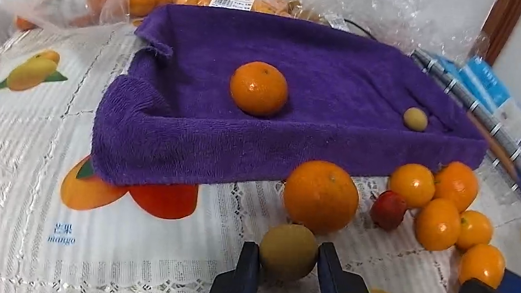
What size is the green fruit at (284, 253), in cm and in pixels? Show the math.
Actual span ≈ 2.4 cm
Edges: (259, 253), (317, 253)
Span in pixels = 317 − 259 = 58 px
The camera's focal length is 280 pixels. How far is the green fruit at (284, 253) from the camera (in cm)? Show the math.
Depth = focal length × actual span ÷ span in pixels = 280 × 2.4 ÷ 58 = 11.6 cm
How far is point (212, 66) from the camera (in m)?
0.226
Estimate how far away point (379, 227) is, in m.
0.170
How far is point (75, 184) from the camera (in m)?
0.121
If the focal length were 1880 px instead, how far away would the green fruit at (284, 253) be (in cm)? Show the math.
Depth = focal length × actual span ÷ span in pixels = 1880 × 2.4 ÷ 58 = 77.8 cm
